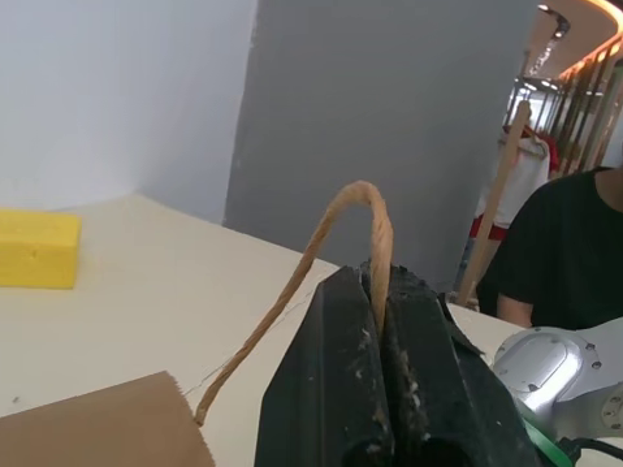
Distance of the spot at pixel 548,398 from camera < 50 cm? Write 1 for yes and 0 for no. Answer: 1
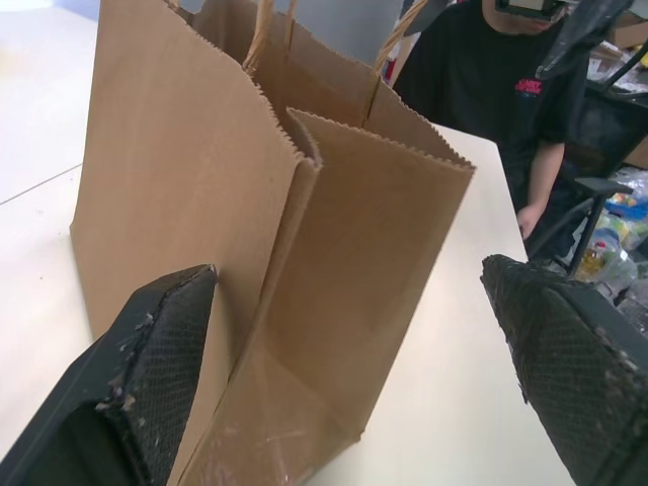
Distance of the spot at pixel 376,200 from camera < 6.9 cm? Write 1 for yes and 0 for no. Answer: 0
